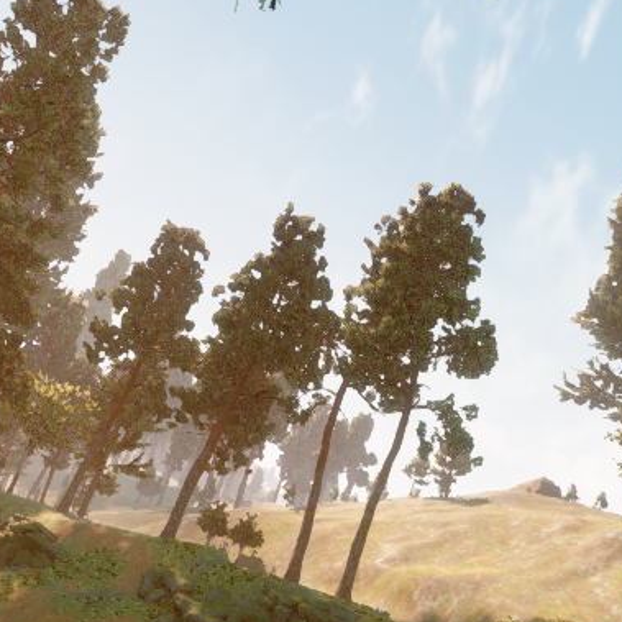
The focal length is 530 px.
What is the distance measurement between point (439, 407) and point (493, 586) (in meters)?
13.9

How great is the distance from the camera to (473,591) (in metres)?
36.0

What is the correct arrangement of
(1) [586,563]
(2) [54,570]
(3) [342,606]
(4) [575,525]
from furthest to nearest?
(4) [575,525] → (1) [586,563] → (2) [54,570] → (3) [342,606]

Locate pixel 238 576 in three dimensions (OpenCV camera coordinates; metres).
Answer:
(-4.63, 17.22, 31.99)

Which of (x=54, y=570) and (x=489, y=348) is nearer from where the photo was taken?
(x=54, y=570)

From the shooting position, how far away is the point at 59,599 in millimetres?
27859

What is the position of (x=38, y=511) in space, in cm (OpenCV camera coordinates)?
(-2279, 1698, 4294)

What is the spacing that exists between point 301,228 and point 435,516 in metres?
35.2

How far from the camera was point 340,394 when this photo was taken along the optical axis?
1786 inches

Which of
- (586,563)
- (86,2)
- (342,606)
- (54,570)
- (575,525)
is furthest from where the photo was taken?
(86,2)

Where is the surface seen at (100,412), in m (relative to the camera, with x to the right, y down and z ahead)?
(-25.45, 12.75, 63.65)

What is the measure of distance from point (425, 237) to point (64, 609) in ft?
121

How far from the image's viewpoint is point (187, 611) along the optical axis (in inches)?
1117

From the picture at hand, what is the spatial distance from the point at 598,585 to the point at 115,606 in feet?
109

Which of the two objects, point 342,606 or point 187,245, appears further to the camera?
point 187,245

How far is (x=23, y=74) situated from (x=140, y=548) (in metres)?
39.7

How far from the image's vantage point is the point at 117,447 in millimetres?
61284

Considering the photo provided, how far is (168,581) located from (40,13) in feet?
156

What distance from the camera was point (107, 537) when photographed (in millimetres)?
34488

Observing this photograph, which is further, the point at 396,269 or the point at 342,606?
the point at 396,269

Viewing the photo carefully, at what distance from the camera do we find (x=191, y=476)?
1567 inches

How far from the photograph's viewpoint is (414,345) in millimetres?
37061

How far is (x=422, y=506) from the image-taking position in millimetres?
64333
